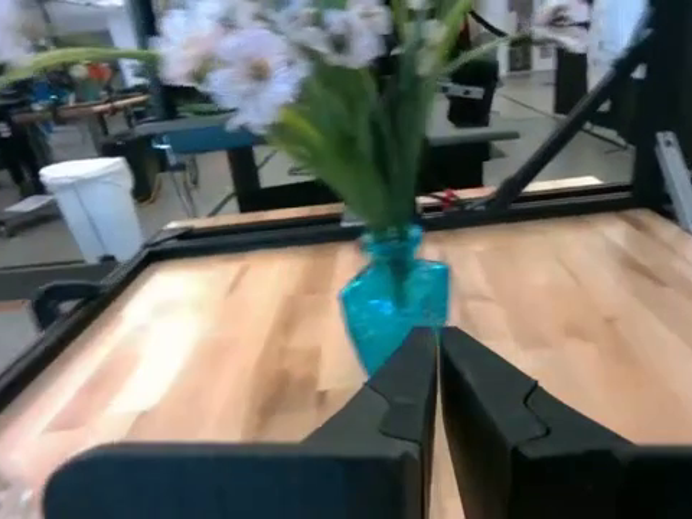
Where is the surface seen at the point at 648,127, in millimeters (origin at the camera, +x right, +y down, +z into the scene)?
(408, -179, 590)

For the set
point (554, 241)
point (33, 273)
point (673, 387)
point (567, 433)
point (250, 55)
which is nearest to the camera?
point (567, 433)

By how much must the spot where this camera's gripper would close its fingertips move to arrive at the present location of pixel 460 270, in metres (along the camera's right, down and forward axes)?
(0.114, -0.007, 0.434)

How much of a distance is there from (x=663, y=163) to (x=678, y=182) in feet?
0.114

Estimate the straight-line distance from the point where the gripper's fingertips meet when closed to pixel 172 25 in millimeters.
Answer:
174

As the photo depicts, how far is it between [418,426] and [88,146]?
5.093m

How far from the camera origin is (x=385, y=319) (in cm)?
32.6

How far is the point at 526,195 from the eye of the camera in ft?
2.262

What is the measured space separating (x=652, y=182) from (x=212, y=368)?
613 millimetres

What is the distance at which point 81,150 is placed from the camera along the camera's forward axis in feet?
14.650

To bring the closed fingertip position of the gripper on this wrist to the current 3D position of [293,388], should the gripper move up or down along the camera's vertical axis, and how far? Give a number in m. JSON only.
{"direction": "down", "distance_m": 0.088}

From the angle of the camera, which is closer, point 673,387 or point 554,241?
point 673,387

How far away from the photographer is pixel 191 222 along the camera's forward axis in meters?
0.794

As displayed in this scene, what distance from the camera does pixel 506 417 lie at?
6.3 cm

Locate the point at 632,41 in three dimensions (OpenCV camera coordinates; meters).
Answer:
(0.364, -0.279, 0.558)

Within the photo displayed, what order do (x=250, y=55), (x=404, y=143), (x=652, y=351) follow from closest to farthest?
(x=250, y=55), (x=404, y=143), (x=652, y=351)

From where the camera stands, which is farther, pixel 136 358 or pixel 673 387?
pixel 136 358

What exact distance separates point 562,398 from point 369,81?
0.262 metres

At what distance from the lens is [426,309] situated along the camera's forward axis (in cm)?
32.3

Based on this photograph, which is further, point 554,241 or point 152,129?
point 152,129

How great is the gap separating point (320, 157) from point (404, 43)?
0.078 meters

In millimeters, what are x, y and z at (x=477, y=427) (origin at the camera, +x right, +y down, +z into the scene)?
(21, 26, 71)

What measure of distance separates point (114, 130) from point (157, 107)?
404.7cm

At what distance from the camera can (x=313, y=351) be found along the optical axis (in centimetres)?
44.1

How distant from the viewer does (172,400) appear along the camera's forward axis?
40.6cm

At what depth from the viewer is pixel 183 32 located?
198mm

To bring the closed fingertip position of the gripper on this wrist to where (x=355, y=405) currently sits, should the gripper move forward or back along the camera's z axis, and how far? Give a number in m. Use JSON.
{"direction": "back", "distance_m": 0.040}
